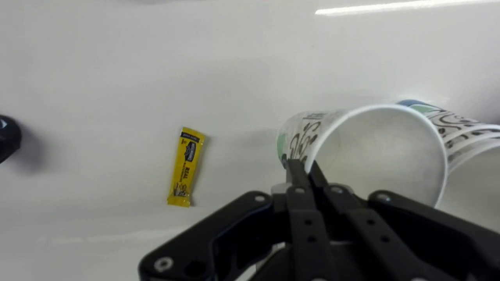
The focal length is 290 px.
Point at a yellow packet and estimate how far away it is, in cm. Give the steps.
Position in the image: (185, 168)
Edge pixels: (174, 165), (196, 170)
Size in the image = √((196 − 174)² + (170 − 165)²) = 23 px
Real size ≈ 2.7 cm
Depth = focal length × real size ÷ size in the image = 290 × 2.7 ÷ 23 = 34.0 cm
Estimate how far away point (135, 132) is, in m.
0.32
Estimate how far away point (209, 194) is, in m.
0.36
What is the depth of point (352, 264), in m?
0.09
